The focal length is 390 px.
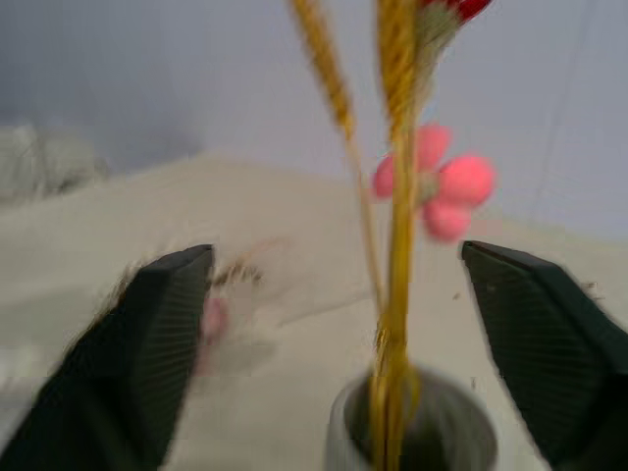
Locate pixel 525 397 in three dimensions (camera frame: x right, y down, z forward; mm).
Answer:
(42, 32, 74)

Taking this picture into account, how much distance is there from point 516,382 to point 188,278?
0.232 ft

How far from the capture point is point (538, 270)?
0.074 m

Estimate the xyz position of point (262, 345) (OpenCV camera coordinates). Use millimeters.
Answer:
(-45, 108, 376)

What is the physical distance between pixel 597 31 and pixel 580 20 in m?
0.026

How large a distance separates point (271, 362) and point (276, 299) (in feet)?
0.316

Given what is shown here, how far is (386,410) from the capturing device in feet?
0.397

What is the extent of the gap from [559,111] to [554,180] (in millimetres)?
103

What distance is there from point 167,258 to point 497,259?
7.4 centimetres

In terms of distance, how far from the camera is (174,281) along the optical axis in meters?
0.074

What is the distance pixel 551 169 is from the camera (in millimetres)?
590

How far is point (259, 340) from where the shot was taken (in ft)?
1.251

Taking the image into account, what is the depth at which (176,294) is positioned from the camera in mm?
74

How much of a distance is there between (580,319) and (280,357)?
32.3 centimetres

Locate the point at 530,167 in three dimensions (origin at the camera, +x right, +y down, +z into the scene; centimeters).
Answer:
(34.8, -10.6, 60.2)

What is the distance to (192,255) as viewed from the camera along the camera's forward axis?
0.092m

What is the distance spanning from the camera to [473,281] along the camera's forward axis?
0.099m

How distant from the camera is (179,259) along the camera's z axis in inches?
3.40
